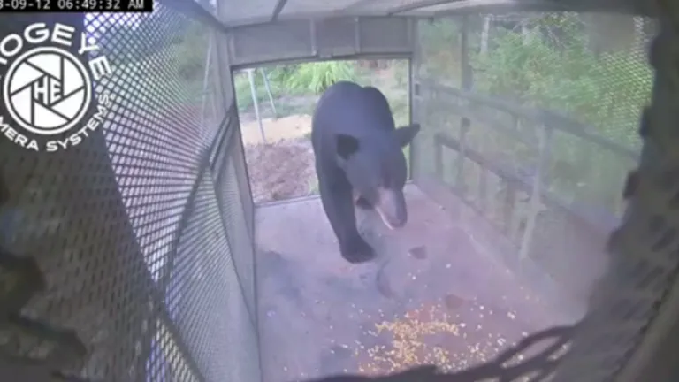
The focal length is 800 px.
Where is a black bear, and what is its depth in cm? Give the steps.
Pixel: (359, 163)
Opposite edges: (354, 83), (366, 260)
Size in the image = √((366 - 354)² + (260 - 83)²) = 177 px
Physical size ≈ 85.0 cm
Depth = focal length · physical size / size in the image = 800 · 85.0 / 177 = 384.2 cm
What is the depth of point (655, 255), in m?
2.35
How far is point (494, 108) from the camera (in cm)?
363.5
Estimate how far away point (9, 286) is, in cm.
185.4
